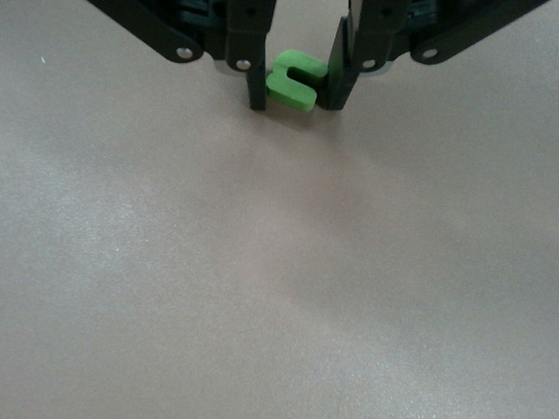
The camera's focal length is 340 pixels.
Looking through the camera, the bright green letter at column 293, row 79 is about 16 centimeters away.
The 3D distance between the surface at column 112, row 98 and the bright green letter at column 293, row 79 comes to 8 centimeters.
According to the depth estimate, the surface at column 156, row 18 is 9 centimeters from the camera.
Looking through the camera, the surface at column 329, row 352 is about 14 centimeters away.
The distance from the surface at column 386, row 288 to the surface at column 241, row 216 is 7 centimeters.
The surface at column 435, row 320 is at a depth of 14 centimeters.
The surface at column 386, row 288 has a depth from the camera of 14 centimeters.
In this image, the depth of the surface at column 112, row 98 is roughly 15 centimeters.
